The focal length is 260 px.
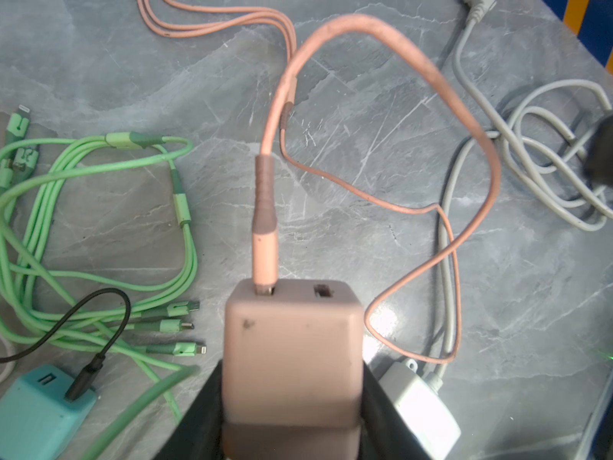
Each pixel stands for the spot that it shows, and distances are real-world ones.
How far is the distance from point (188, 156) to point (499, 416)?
1.077 feet

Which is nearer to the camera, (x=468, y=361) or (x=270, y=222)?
(x=270, y=222)

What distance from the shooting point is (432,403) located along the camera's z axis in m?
0.189

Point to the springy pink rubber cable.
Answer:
[265, 191]

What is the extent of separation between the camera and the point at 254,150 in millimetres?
212

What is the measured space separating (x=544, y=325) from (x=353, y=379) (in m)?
0.279

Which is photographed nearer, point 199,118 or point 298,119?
point 199,118

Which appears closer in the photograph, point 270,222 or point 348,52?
point 270,222

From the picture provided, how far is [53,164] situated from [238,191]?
129 mm

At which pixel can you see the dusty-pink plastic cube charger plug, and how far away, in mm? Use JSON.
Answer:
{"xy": [293, 350], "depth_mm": 71}

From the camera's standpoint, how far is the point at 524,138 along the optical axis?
269 millimetres

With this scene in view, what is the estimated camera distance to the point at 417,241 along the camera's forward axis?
0.236 metres

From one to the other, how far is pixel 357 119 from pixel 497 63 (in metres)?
0.182

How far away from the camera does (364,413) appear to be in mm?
78

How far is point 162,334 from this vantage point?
178 millimetres

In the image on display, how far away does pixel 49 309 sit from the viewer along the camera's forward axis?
162 millimetres

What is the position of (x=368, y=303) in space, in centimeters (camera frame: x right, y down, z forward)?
(5.0, 5.7, 21.8)

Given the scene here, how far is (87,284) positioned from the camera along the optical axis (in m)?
0.170

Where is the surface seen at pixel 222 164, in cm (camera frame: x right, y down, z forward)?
(-6.9, -5.0, 20.4)
